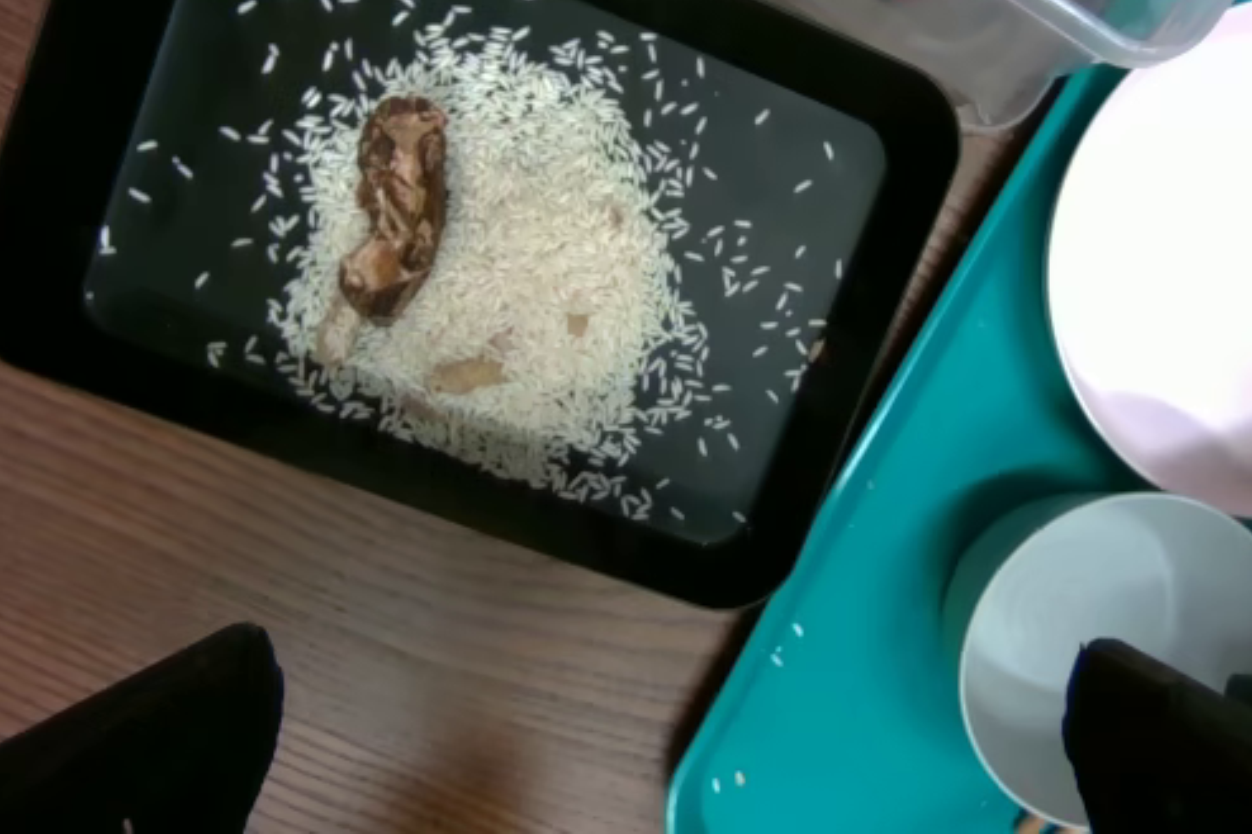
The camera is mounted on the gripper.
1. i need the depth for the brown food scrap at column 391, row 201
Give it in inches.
10.3 inches
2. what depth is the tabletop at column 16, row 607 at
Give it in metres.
0.294 metres
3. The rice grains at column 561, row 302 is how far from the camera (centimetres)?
28.8 centimetres
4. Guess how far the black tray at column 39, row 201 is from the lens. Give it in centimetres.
25.6 centimetres
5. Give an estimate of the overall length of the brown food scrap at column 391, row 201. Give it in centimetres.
7.3 centimetres
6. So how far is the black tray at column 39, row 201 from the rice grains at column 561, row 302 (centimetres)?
16.6 centimetres
